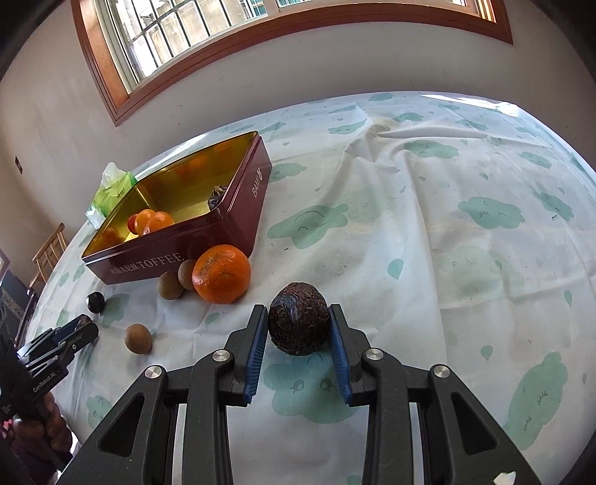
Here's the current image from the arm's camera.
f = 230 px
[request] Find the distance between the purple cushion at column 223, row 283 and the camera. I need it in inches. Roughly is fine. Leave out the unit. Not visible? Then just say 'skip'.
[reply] skip
[request] How far is it from the spot at column 209, row 297 over to the tablecloth at column 447, row 224? I need it in inches. Roughly is fine. Leave out the unit. Not visible? Then just say 'skip'.
[reply] 7
[request] How far back from the lens is the spot at column 306, row 260? I need it in inches. Roughly is fine. Leave out the unit.
[reply] 6
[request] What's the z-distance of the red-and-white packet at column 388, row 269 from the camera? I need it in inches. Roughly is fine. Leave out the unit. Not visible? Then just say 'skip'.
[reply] skip
